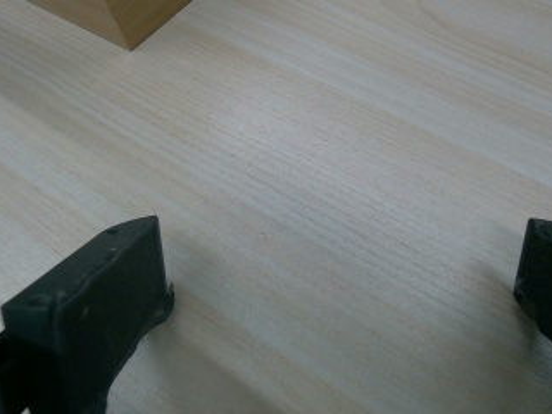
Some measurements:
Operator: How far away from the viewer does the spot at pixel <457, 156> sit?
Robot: approx. 0.113 metres
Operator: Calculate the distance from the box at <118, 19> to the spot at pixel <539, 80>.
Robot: approx. 0.149 metres
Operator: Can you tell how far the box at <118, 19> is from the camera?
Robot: approx. 0.133 metres
